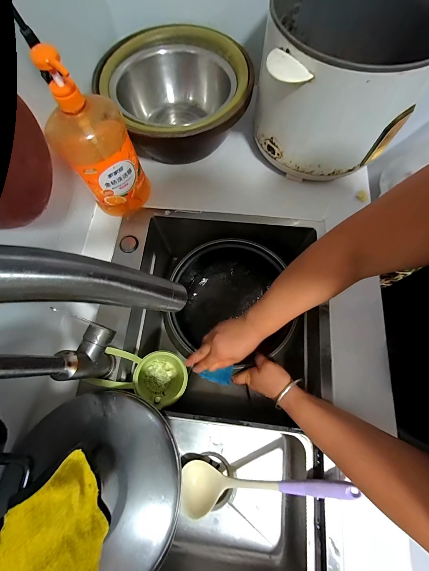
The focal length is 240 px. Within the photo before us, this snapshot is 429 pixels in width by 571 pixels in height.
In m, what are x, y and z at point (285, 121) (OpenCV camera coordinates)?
(0.127, -0.295, 0.424)

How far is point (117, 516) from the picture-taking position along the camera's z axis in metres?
0.32

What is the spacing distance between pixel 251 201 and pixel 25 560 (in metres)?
0.57

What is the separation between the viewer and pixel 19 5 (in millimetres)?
516

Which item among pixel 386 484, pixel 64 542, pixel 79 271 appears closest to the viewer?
pixel 79 271

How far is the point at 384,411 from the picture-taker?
1.216 ft

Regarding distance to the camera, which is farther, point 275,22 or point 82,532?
point 275,22

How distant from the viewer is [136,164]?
0.44 m

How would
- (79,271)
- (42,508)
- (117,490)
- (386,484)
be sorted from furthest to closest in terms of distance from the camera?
(117,490) > (386,484) > (42,508) > (79,271)

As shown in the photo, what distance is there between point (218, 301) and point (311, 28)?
0.60 m

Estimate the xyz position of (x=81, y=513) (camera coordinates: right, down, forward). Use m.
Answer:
(-0.132, 0.227, 0.233)

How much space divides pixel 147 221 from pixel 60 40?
52.7cm

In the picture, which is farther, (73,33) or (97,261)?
(73,33)

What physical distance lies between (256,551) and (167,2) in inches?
45.00

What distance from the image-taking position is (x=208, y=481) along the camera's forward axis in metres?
0.43

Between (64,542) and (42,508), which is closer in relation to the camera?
(42,508)

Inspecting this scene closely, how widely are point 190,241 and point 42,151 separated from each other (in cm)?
35.2

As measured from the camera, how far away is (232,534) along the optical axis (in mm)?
422

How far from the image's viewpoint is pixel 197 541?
1.382 ft

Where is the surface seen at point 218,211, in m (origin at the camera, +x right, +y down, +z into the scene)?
(0.010, -0.163, 0.515)

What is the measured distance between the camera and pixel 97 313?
0.47 metres

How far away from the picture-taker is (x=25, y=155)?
0.26 meters
